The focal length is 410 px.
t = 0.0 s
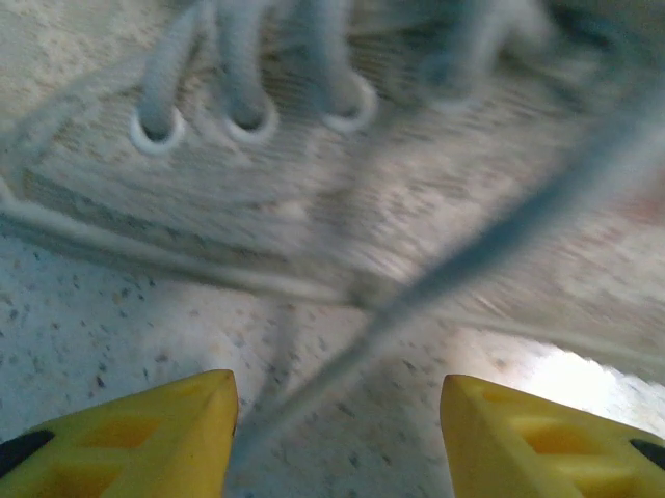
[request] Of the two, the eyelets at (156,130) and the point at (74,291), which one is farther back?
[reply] The point at (74,291) sits farther back.
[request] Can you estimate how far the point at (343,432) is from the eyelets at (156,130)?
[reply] Just about 8.6 centimeters.
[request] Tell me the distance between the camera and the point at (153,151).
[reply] Approximately 6.3 centimeters.
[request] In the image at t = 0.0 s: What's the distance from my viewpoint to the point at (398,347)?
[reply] Somewhere near 10.8 centimeters.
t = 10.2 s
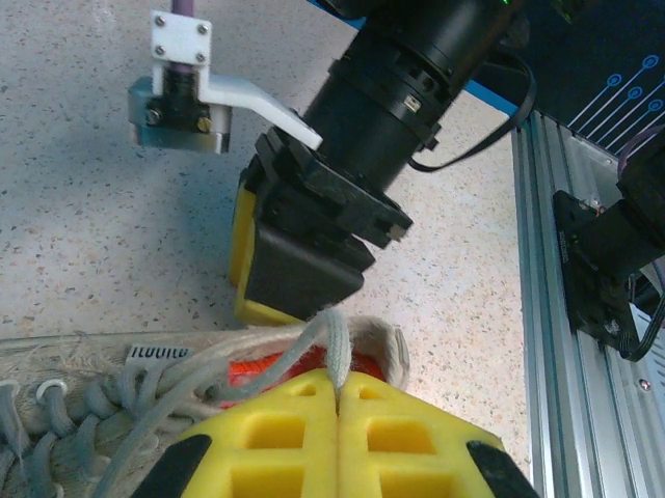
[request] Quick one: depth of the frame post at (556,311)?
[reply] It's about 35.9 centimeters away.
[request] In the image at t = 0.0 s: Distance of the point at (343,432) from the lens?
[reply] About 10.7 centimeters from the camera.
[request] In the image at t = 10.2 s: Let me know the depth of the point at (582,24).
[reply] Looks like 54.3 centimeters.
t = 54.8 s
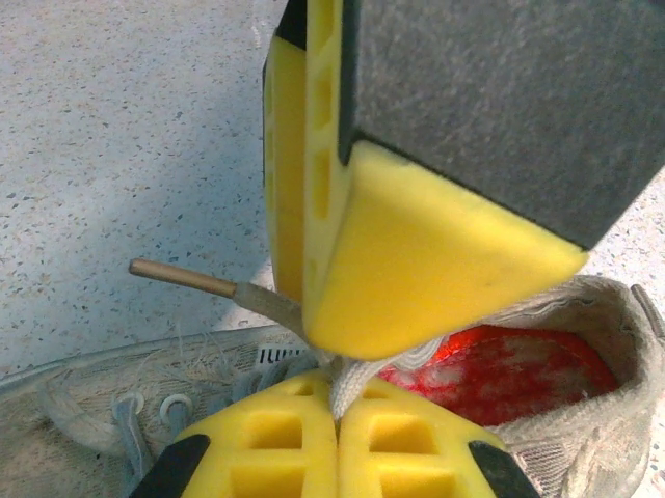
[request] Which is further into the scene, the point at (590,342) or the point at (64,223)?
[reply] Looks like the point at (64,223).
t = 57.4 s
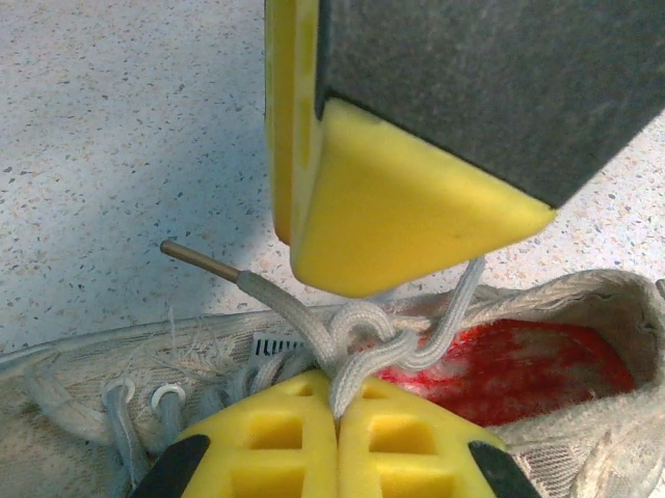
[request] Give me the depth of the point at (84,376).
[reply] It's roughly 11.7 centimeters from the lens.
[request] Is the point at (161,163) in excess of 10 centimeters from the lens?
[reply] Yes
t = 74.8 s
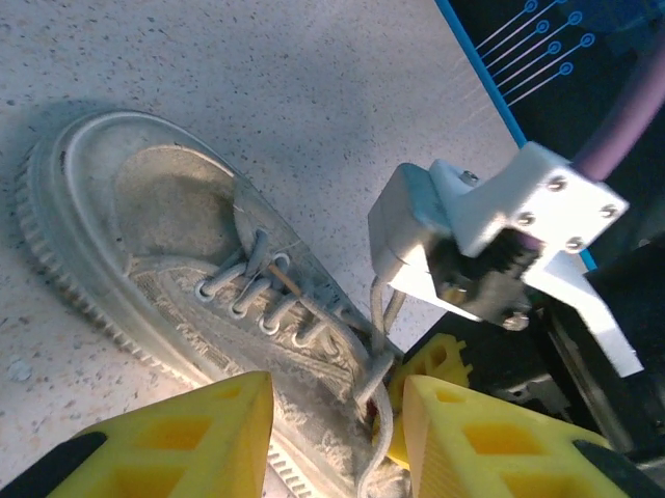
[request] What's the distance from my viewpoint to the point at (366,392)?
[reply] The camera is 16.2 centimeters from the point at (366,392).
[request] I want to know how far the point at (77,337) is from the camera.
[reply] The camera is 17.3 centimeters from the point at (77,337).
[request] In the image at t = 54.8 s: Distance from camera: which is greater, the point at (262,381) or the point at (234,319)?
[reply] The point at (234,319), I'd say.
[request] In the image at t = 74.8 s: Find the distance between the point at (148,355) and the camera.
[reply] Approximately 16.7 centimeters.
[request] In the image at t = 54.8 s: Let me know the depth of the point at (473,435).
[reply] It's about 6.4 centimeters away.
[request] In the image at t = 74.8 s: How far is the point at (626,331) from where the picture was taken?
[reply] Roughly 12.3 centimeters from the viewpoint.
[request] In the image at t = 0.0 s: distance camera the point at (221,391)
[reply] Somewhere near 8.4 centimeters.
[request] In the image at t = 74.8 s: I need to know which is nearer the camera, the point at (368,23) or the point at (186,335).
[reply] The point at (186,335), I think.
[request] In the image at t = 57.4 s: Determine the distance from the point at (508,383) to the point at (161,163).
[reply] Close to 20.2 centimeters.
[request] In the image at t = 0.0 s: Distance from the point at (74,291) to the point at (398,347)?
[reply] It comes to 9.2 centimeters.
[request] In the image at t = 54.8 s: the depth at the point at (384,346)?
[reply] That's 6.4 centimeters.
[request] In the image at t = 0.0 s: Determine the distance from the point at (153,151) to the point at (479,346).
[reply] About 9.0 centimeters.
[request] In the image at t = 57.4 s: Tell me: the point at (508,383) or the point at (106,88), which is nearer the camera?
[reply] The point at (508,383), it seems.
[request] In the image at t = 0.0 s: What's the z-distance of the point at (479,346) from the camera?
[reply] About 10.6 centimeters.
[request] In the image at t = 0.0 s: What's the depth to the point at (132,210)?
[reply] Close to 6.4 centimeters.
